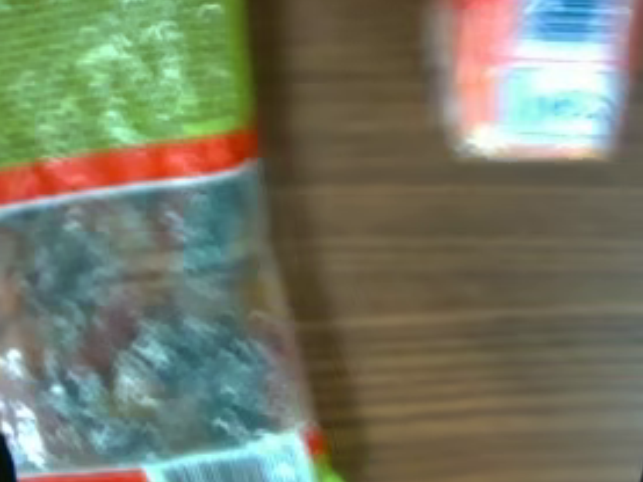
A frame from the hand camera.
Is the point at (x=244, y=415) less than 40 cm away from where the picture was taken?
Yep.

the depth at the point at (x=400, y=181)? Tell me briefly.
It's about 18.0 cm away.

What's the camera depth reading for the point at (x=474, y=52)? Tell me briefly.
Looks like 11.9 cm.

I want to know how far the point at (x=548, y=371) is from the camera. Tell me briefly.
I'd estimate 19.4 cm.

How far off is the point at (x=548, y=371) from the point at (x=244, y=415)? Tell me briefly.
roughly 7.8 cm

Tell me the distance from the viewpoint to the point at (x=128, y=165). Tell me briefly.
Roughly 16.3 cm.

